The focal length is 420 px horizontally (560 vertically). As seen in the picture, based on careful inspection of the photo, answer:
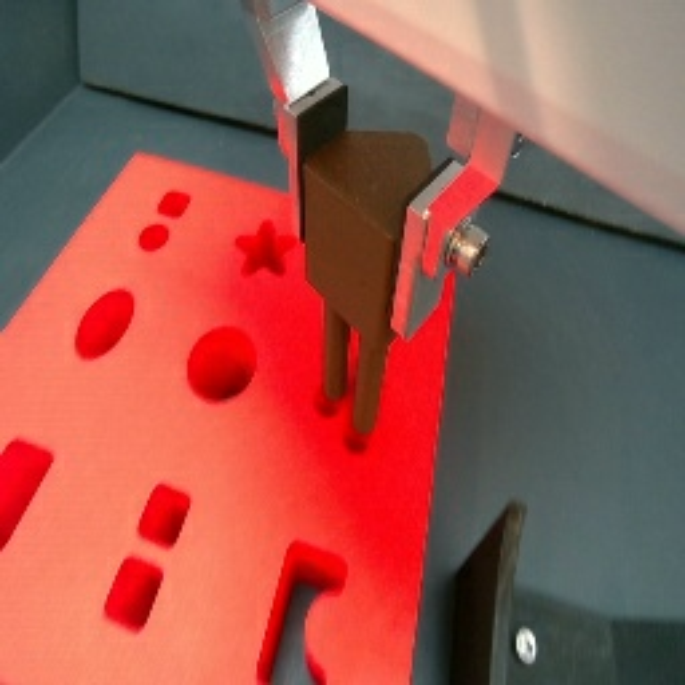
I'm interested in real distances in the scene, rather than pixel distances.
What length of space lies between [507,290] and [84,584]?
297 mm

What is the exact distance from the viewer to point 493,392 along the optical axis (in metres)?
0.278

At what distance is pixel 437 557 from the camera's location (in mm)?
227

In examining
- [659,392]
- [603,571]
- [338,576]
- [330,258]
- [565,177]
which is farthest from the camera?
[565,177]

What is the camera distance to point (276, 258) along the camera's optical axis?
27.6 centimetres

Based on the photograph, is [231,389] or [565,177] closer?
[231,389]

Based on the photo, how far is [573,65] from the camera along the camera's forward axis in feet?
0.198

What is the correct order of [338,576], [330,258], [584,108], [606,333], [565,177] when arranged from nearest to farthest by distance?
1. [584,108]
2. [330,258]
3. [338,576]
4. [606,333]
5. [565,177]

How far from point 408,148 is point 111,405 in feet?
0.543

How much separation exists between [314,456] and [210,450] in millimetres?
49

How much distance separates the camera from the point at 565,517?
0.787 feet

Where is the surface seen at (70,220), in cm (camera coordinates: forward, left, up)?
(33.4, 21.2, 7.5)

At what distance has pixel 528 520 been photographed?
23.9 centimetres

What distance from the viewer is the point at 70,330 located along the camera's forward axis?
224 mm

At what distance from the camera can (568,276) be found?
330 millimetres

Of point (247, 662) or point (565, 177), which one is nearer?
point (247, 662)

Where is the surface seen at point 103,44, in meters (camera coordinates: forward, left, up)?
(0.407, 0.227, 0.222)

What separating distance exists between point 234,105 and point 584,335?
33.5 centimetres

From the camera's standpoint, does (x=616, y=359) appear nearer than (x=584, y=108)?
No

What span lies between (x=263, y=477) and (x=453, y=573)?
0.367 feet

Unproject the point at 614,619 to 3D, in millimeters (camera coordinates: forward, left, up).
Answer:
(209, -141, -104)

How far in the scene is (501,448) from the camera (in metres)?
0.259

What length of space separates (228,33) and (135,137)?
113 millimetres
